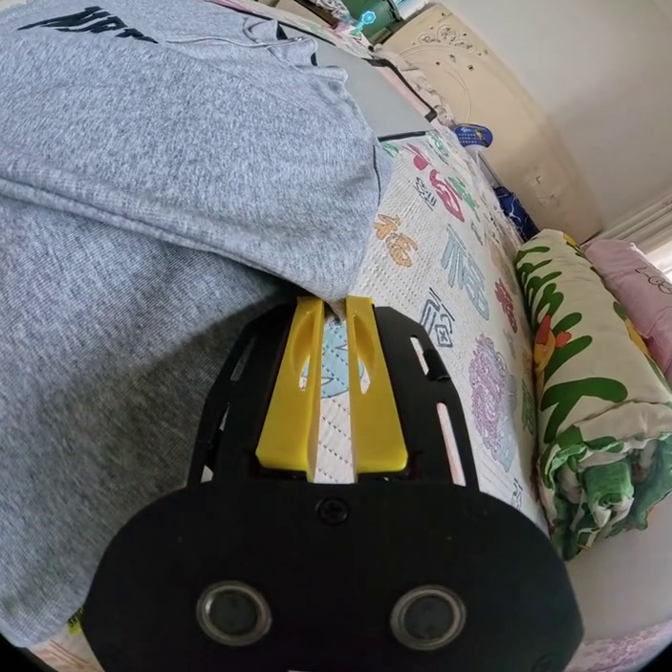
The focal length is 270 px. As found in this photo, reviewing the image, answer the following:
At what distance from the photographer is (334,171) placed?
293 mm

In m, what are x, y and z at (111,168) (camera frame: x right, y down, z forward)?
(-0.163, -0.113, 0.126)

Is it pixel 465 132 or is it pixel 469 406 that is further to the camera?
pixel 465 132

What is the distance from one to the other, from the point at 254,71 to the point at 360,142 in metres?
0.210

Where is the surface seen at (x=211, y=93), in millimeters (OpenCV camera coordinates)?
(-136, -255, 193)

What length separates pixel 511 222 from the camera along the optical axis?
5.417ft

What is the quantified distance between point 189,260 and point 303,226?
104mm

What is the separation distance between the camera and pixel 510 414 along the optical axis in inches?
18.76

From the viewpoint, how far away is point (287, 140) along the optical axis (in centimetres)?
25.2

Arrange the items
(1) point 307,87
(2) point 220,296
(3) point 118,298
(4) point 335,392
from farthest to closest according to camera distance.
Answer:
(1) point 307,87 → (4) point 335,392 → (2) point 220,296 → (3) point 118,298

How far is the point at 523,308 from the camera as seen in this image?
2.898 ft

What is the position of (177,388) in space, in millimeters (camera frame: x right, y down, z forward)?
(-94, 33, 143)

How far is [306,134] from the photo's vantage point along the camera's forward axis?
0.920 ft

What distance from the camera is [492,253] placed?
823 mm

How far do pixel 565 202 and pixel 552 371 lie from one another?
8.003 feet

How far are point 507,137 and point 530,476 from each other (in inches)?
102.94

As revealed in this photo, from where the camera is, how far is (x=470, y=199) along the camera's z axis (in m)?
0.919

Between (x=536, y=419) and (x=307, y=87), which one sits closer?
(x=307, y=87)

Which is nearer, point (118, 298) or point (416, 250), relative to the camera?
point (118, 298)

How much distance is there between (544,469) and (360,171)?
68.6cm

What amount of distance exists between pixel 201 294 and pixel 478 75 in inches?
111.77

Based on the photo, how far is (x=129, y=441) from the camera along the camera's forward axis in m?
0.118

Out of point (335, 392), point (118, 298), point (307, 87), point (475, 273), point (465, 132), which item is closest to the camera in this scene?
point (118, 298)
